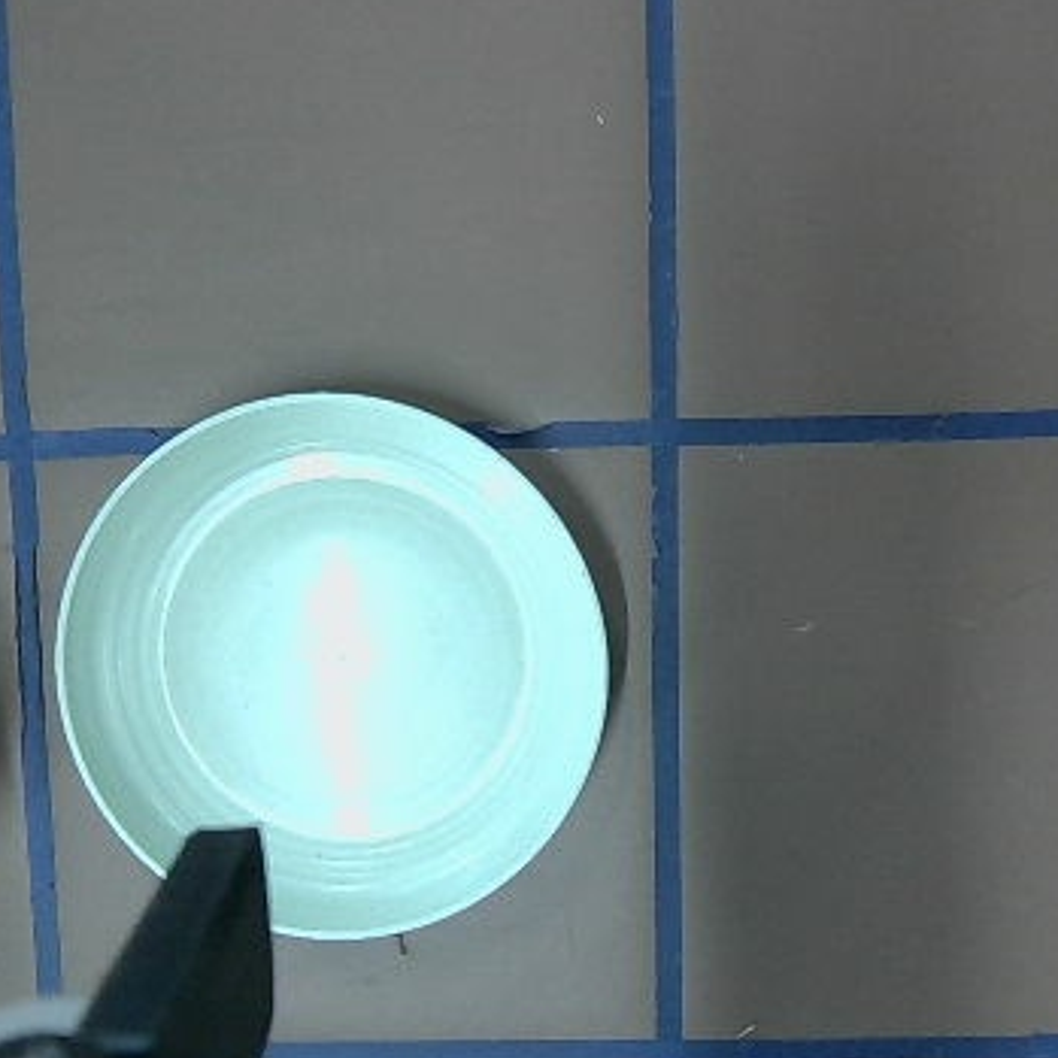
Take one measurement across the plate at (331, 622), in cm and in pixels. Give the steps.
Physical span ≈ 19.7 cm
Edge pixels: (86, 541), (579, 782)
Span in pixels = sqrt((579 - 86)^2 + (782 - 541)^2) = 549 px
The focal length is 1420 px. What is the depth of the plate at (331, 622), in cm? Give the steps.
Distance = focal length * physical span / span in pixels = 1420 * 19.7 / 549 = 51.0 cm
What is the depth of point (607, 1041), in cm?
54.1
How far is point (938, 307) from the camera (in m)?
0.51
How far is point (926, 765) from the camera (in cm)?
52.7
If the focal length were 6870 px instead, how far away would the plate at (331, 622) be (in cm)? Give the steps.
Distance = focal length * physical span / span in pixels = 6870 * 19.7 / 549 = 246.5 cm
